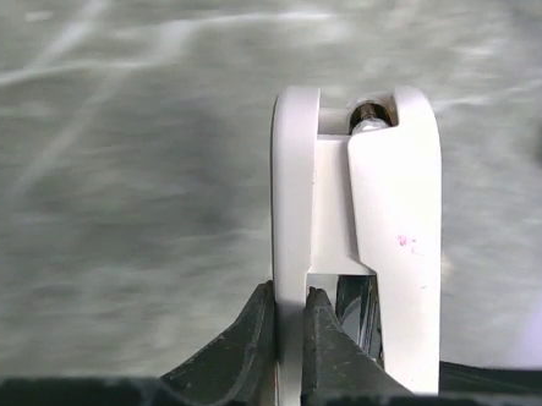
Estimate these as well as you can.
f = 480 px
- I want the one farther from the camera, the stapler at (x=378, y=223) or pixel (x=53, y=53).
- Pixel (x=53, y=53), I'd say.
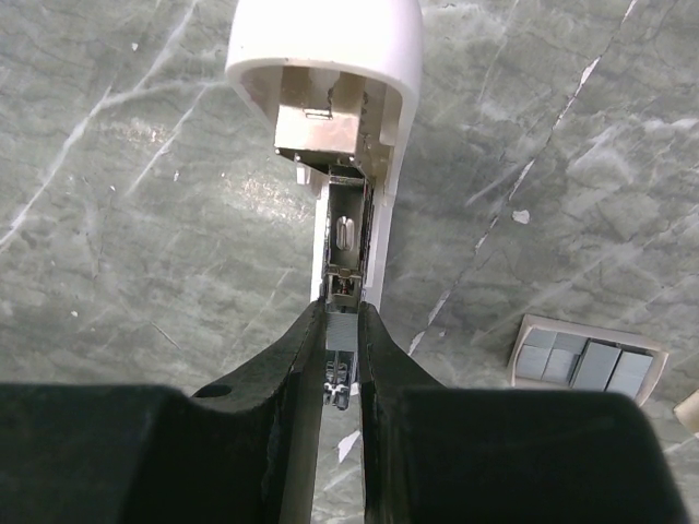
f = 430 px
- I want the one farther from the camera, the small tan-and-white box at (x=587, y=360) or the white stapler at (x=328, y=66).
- The small tan-and-white box, I'd say.
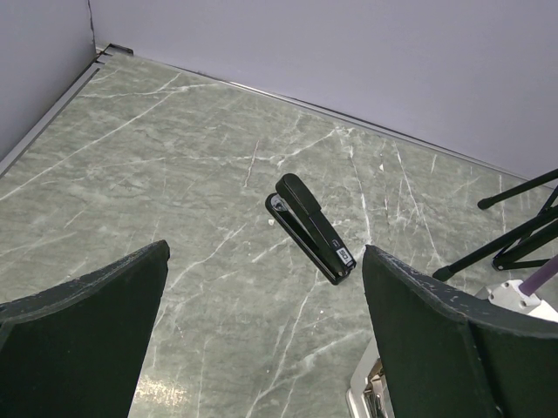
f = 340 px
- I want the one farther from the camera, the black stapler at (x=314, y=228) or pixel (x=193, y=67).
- Pixel (x=193, y=67), I'd say.
